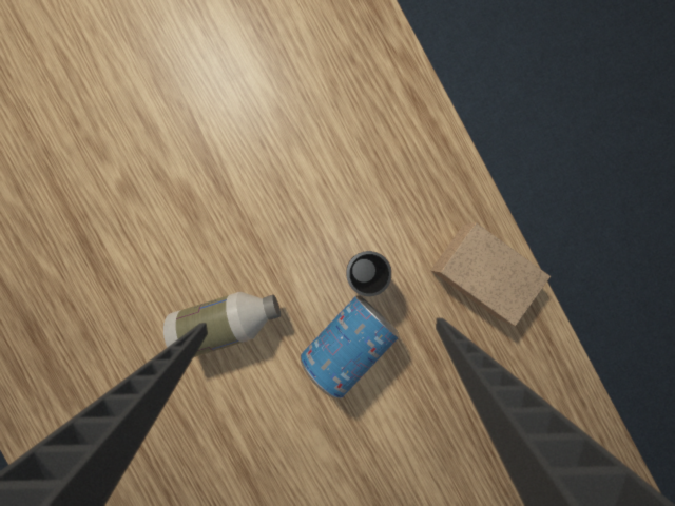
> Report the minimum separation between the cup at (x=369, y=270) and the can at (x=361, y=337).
5 mm
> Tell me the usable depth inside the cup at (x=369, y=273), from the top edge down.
62 mm
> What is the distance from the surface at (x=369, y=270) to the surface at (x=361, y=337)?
103 mm
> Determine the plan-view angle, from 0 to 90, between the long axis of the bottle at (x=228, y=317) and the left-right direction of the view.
17 deg
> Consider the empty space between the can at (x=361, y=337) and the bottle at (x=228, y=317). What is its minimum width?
52 mm
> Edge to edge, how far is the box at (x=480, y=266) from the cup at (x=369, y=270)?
66 mm
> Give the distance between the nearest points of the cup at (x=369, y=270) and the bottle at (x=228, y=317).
96 mm
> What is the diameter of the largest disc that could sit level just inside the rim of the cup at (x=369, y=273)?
47 mm
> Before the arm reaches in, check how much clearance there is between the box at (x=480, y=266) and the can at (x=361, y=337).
91 mm
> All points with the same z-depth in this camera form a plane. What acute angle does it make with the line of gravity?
89 deg
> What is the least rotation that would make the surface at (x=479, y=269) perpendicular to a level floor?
90 deg
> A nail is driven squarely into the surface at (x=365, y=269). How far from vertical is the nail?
0 deg
